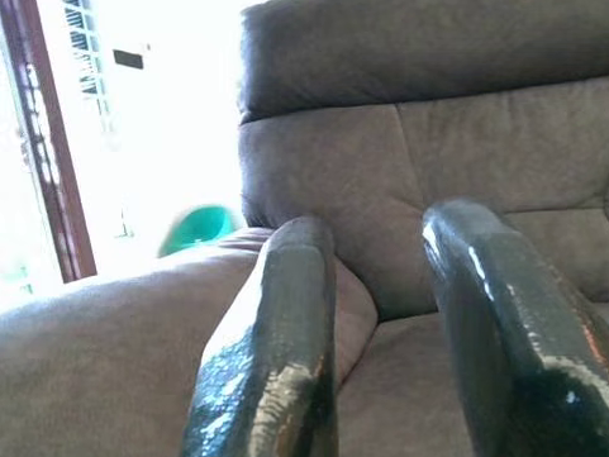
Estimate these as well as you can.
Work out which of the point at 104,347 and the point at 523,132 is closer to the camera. The point at 104,347.
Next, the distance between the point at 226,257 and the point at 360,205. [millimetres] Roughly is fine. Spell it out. Two hundred thirty-five millimetres.
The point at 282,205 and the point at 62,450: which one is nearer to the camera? The point at 62,450.
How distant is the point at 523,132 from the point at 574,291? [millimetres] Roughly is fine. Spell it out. Six hundred ninety-eight millimetres.
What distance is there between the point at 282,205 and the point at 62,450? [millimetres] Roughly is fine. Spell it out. Five hundred thirty-nine millimetres.
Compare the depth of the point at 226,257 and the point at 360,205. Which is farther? The point at 360,205.
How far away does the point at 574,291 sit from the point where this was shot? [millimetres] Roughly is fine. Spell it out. Sixty-six millimetres.
